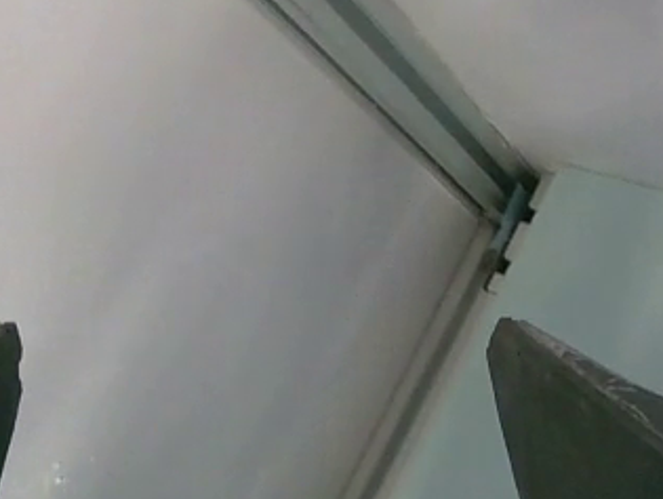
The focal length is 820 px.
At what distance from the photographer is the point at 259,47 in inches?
12.73

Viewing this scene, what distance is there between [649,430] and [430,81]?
0.302 m

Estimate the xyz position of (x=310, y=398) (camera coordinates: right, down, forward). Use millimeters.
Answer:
(-6, 73, 410)

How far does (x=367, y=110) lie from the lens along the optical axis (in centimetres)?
37.7

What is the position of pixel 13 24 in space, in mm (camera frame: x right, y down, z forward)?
(-97, -70, 254)

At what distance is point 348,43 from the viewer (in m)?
0.342

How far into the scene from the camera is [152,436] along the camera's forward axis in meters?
0.349

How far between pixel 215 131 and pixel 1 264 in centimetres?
9.6

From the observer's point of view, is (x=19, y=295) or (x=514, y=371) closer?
(x=514, y=371)

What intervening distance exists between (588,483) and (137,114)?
23.7cm

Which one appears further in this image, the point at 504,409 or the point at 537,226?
the point at 537,226

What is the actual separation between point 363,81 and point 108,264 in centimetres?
13.6

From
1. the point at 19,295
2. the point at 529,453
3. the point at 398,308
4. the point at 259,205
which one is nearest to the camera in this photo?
the point at 529,453

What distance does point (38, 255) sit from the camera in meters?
0.286

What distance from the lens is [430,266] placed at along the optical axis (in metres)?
0.437

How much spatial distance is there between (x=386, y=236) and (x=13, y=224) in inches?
7.57

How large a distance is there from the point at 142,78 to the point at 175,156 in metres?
0.034

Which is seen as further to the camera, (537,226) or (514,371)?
(537,226)

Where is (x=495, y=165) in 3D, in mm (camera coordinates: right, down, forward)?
(88, -42, 426)

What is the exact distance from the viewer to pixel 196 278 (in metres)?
0.338

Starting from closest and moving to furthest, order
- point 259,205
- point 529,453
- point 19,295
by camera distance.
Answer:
point 529,453 < point 19,295 < point 259,205

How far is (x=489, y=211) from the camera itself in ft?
1.432

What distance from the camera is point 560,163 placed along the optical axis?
0.409 meters
